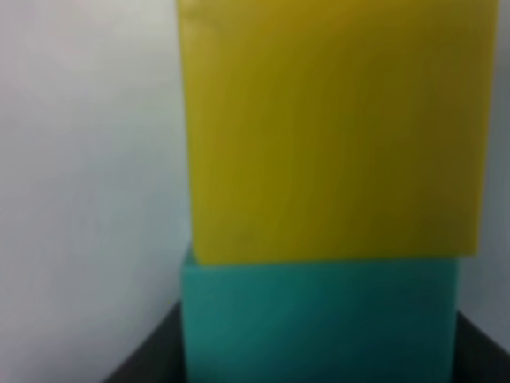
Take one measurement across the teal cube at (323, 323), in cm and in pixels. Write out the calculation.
Actual span ≈ 4.4 cm
Edges: (182, 322), (454, 324)
Apparent span = √((454 - 182)² + (324 - 322)²) = 272 px
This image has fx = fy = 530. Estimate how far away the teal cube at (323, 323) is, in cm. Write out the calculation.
Depth = focal length × actual span / apparent span = 530 × 4.4 / 272 = 8.6 cm
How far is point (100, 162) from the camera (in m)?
0.110
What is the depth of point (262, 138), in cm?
8.0
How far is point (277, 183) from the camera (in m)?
0.082
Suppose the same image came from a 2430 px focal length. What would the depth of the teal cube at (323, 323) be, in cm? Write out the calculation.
Depth = focal length × actual span / apparent span = 2430 × 4.4 / 272 = 39.3 cm
